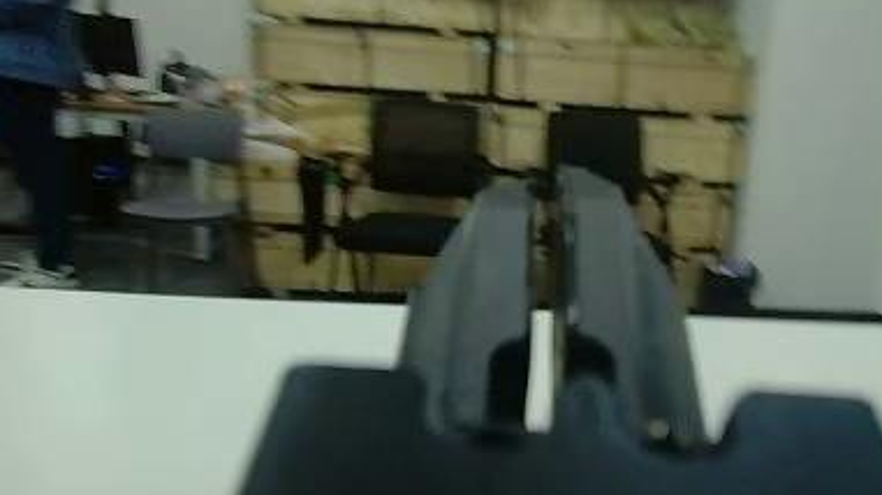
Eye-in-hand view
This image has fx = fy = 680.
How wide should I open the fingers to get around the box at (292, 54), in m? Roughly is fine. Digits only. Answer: 0.2
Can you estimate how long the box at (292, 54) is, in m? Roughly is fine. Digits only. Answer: 0.5
